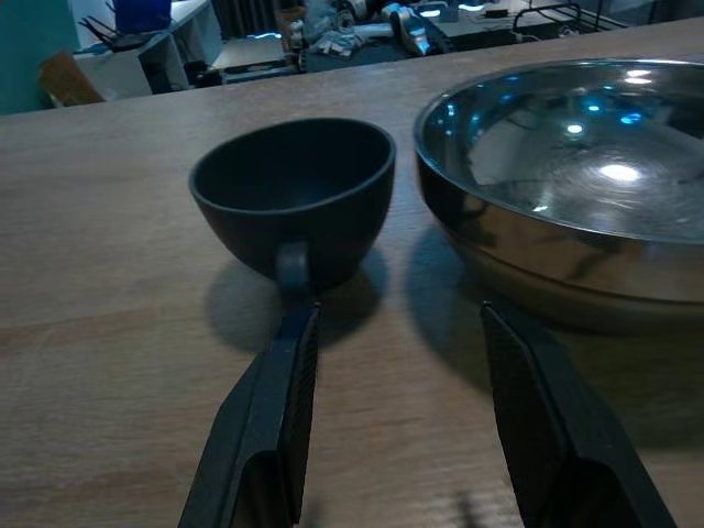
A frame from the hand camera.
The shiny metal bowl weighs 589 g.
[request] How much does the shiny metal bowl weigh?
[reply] The shiny metal bowl weighs 589 g.
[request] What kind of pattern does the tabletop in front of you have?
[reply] Light wood grain
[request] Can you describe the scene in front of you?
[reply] A dark cup with a handle and a shiny metal bowl sit next to each other on a wooden table. My two black gripper fingers reach in from the bottom of the view. Behind the table is a cluttered area with white furniture and assorted equipment.
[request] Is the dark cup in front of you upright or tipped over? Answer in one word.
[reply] Upright
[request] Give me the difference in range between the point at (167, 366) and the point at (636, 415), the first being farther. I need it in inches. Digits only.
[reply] 1.8
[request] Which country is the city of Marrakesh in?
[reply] Morocco
